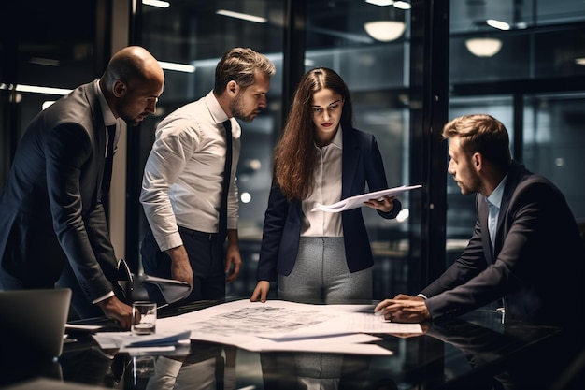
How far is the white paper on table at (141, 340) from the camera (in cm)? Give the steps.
Edge pixels: (95, 341), (189, 336)
Real size ≈ 22.7 cm
Size in the image = sqrt((189 - 95)^2 + (341 - 336)^2) = 94 px
Focal length ≈ 730 px
Depth = focal length * real size / size in the image = 730 * 22.7 / 94 = 176.3 cm
